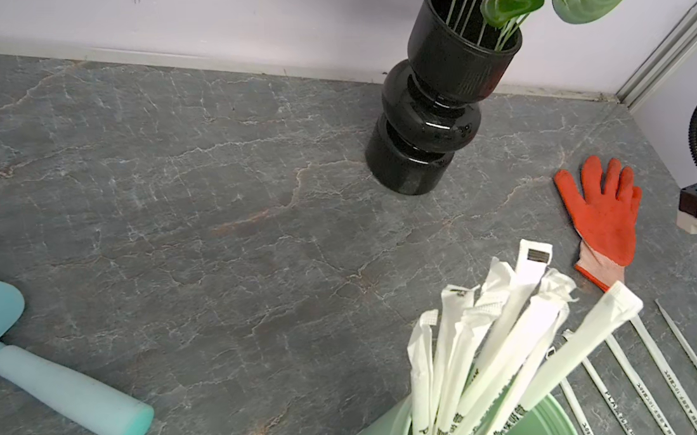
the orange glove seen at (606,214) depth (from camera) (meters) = 0.525
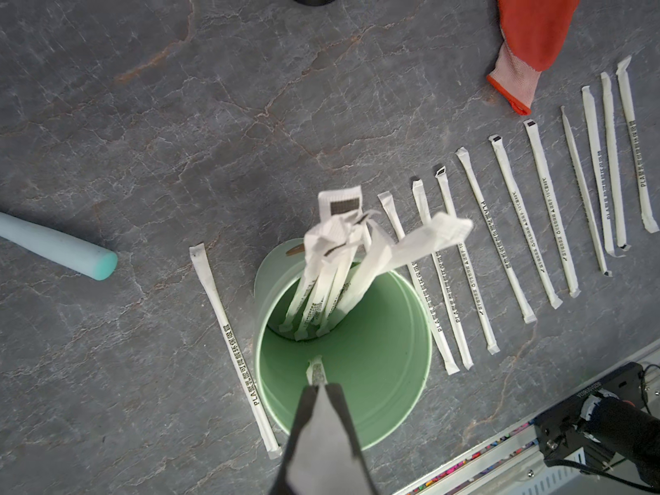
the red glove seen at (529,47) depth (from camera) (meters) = 0.344
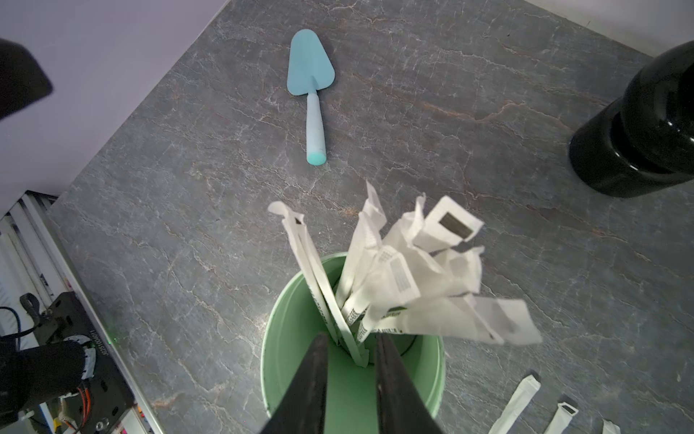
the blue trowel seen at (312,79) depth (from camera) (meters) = 0.357
